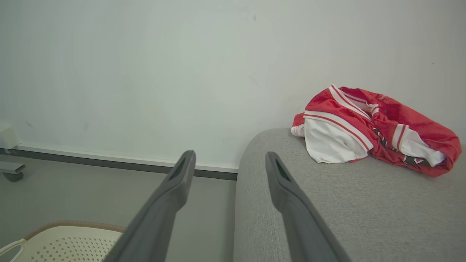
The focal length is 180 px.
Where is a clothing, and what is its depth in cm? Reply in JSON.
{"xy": [355, 123], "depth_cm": 31.7}
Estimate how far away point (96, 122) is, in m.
0.672
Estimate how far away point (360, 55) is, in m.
0.506
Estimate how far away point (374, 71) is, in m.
0.525
